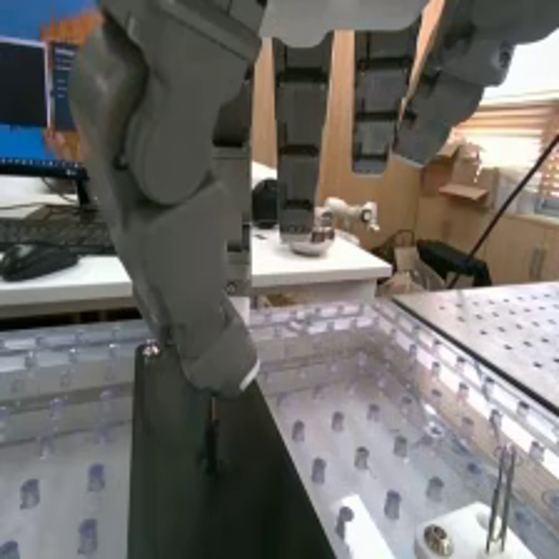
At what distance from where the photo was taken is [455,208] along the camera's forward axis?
9.454 feet

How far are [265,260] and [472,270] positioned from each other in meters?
1.829

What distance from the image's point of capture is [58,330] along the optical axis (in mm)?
251

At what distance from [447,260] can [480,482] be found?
93.37 inches

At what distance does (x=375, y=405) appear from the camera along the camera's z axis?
0.689 feet

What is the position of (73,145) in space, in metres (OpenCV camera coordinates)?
(-0.489, -0.233, 0.791)

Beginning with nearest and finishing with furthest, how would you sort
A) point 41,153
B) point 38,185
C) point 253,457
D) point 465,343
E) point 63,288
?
1. point 253,457
2. point 465,343
3. point 63,288
4. point 41,153
5. point 38,185

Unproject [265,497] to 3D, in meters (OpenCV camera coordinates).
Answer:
(-0.007, 0.066, 0.135)

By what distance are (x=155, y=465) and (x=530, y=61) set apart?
3.193 meters

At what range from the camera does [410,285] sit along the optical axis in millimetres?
2346

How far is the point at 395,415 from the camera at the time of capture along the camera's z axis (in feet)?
0.668

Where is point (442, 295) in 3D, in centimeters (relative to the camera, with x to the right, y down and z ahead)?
(18.0, 1.5, 38.4)

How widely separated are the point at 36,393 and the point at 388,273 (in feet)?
2.134

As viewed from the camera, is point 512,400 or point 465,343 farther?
point 465,343

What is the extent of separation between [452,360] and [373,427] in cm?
10.4

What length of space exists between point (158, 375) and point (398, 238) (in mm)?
3348

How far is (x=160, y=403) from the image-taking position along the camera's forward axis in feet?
0.587

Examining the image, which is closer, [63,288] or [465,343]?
[465,343]

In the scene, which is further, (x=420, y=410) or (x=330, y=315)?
(x=330, y=315)

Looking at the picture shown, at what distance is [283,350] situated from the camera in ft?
0.846

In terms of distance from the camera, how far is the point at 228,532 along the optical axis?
12.1 centimetres

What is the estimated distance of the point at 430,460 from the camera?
17.4cm

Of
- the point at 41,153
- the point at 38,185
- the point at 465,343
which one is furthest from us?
the point at 38,185
